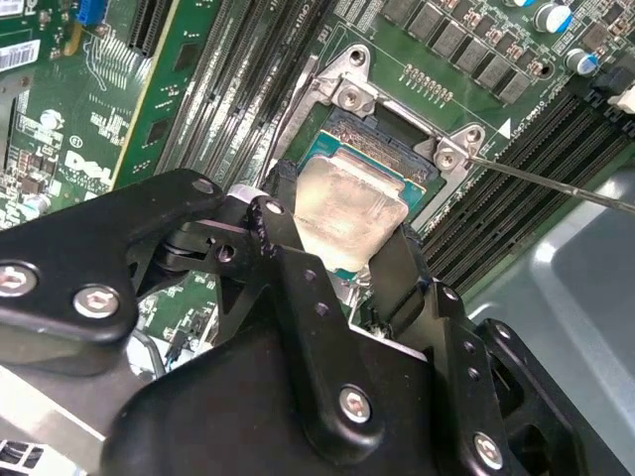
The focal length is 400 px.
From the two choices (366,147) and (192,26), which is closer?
(192,26)

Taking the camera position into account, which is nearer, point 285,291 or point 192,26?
point 285,291

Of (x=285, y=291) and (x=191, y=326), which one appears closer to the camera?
(x=285, y=291)

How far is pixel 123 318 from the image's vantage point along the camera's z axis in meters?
0.06

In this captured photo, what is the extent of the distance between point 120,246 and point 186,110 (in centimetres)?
9.4

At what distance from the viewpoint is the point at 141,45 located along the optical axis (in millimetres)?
135

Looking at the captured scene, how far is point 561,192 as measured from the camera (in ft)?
0.55

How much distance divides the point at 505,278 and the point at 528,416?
0.371 feet

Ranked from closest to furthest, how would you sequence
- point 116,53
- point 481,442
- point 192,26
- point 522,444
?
point 481,442 < point 522,444 < point 192,26 < point 116,53

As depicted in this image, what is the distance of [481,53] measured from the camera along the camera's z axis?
0.14 metres

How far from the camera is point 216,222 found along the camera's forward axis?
4.05 inches

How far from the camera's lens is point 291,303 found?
0.250 ft

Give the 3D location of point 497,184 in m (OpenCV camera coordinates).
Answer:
(0.077, -0.022, 0.167)

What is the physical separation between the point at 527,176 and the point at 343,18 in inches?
3.20

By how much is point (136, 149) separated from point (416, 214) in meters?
0.12

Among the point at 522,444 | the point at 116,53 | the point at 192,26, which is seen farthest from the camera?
the point at 116,53

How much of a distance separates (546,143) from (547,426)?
0.372ft

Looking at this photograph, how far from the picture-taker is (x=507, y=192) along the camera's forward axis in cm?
16.6

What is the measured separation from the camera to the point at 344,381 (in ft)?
0.21

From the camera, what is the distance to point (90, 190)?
177 millimetres

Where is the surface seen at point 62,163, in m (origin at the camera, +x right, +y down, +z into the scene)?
(-0.110, -0.032, 0.169)

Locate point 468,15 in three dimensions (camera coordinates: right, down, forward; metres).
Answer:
(0.052, -0.075, 0.132)
